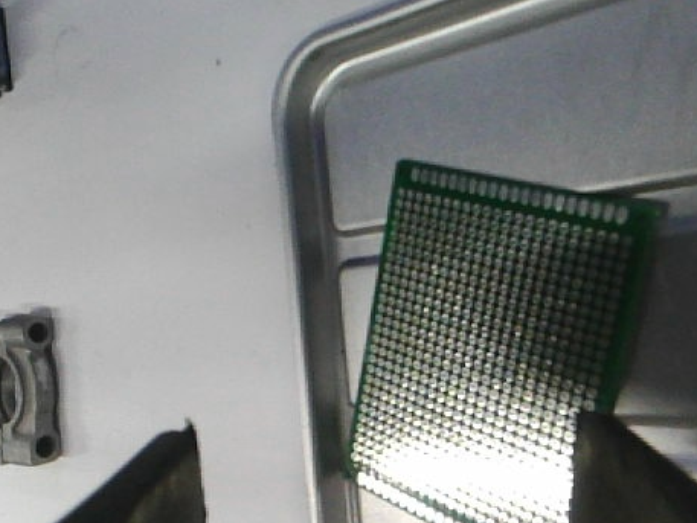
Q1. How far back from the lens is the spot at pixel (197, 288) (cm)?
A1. around 22.6 cm

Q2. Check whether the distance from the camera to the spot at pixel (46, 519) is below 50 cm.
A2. yes

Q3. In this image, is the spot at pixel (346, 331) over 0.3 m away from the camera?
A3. no

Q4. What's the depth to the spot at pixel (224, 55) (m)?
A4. around 0.215 m

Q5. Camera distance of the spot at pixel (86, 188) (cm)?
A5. around 26.0 cm

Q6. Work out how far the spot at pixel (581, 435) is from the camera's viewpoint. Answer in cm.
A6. around 10.8 cm

